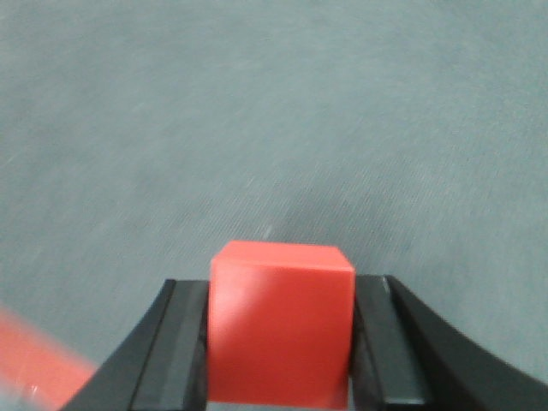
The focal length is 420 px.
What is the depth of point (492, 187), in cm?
33.3
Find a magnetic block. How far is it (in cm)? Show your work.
Location: (282, 297)
Edges: (208, 319), (350, 328)
Apparent span = sqrt((350 - 208)^2 + (328 - 319)^2) = 142 px
True span ≈ 3.2 cm
Depth = focal length * true span / apparent span = 420 * 3.2 / 142 = 9.5 cm
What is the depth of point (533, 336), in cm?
28.7
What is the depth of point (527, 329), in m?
0.29
